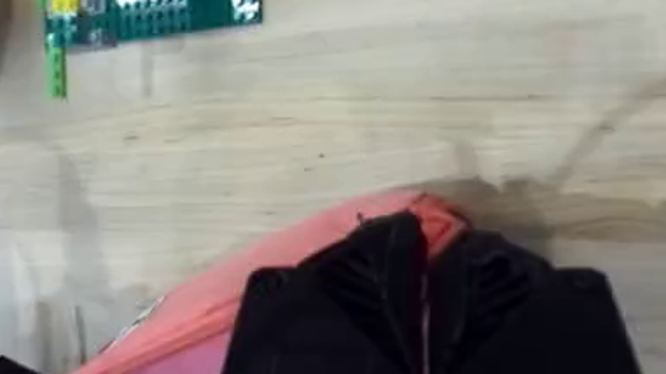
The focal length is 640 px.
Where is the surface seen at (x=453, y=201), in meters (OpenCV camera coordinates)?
(0.056, 0.007, 0.290)

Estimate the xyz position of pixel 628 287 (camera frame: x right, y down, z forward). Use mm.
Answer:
(122, 42, 251)

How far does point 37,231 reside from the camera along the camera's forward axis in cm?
43.5

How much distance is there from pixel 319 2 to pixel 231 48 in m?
0.06

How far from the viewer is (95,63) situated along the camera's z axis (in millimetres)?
407

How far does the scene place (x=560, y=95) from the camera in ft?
0.87

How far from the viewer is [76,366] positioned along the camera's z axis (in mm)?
418

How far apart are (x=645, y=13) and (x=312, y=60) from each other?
0.526 ft

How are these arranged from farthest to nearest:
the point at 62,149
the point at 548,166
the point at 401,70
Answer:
1. the point at 62,149
2. the point at 401,70
3. the point at 548,166

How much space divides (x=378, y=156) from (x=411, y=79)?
0.04 metres

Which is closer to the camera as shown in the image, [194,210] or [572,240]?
[572,240]

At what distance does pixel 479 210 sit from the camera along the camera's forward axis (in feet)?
0.93

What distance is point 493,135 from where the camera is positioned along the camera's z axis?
0.919 ft

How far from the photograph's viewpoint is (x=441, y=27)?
0.960 ft

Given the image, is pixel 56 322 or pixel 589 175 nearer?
pixel 589 175

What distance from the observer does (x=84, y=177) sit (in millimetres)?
412

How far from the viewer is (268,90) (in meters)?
0.34

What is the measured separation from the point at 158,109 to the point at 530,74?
0.21 m

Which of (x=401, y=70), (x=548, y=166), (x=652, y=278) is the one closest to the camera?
(x=652, y=278)

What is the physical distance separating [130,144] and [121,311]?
99 millimetres

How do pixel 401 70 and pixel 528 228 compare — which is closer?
pixel 528 228

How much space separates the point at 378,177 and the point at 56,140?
0.22 meters

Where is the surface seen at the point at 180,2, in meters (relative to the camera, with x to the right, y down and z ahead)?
(-0.083, -0.102, 0.369)
